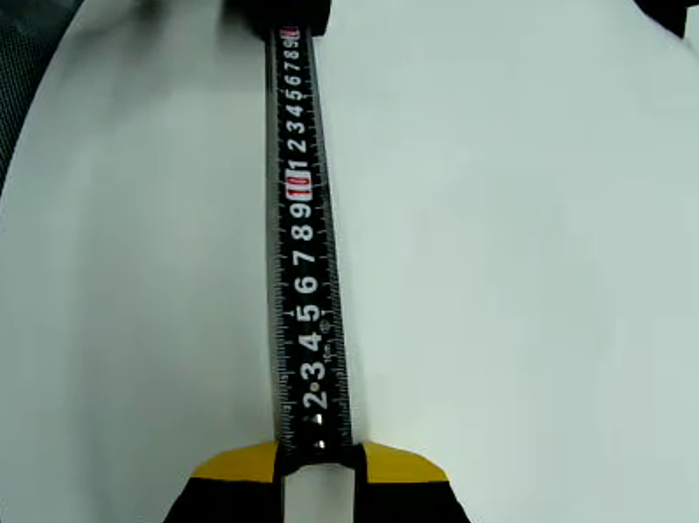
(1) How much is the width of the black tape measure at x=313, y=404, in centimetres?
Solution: approximately 2.2 centimetres
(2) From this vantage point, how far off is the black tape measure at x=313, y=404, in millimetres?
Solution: approximately 111 millimetres
